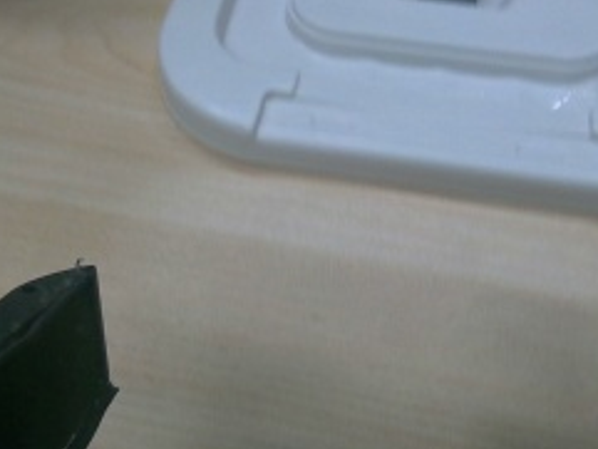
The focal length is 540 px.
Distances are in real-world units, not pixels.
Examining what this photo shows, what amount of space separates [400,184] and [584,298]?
2.07 inches

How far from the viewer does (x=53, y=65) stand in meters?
0.174

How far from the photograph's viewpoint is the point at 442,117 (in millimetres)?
141

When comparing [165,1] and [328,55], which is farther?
[165,1]

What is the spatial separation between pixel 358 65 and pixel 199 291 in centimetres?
8.1

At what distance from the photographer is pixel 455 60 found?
15.4 cm

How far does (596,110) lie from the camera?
0.451 feet

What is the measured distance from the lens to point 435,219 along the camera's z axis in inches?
5.44

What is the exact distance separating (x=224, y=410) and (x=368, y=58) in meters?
0.106

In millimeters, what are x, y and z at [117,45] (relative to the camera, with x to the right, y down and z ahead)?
(-58, -57, 177)

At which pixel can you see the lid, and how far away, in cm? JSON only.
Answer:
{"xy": [460, 88], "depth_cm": 15.4}

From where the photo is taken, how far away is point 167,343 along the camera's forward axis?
0.410 feet

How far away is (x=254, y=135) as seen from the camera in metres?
0.142

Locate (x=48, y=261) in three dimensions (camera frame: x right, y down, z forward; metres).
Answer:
(-0.063, 0.010, 0.138)

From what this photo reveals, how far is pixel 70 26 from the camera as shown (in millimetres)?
184

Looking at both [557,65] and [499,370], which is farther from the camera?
[557,65]

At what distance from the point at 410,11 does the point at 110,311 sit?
0.120 m

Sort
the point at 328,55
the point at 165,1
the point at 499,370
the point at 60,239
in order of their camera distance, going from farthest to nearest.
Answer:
1. the point at 165,1
2. the point at 328,55
3. the point at 60,239
4. the point at 499,370
